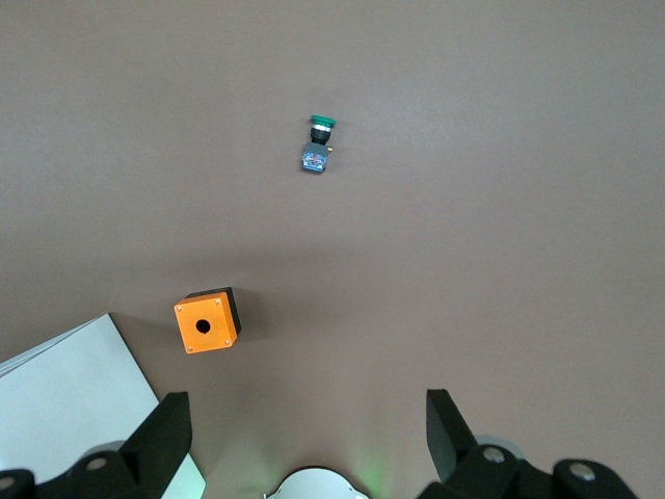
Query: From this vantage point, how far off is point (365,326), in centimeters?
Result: About 66 centimeters.
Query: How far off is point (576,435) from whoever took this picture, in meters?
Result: About 0.69 meters.
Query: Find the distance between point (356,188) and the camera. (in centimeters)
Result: About 62 centimeters.
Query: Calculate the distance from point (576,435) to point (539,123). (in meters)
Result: About 0.53 meters.
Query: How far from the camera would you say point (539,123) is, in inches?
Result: About 23 inches.
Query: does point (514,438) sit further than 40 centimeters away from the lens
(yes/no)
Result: Yes.
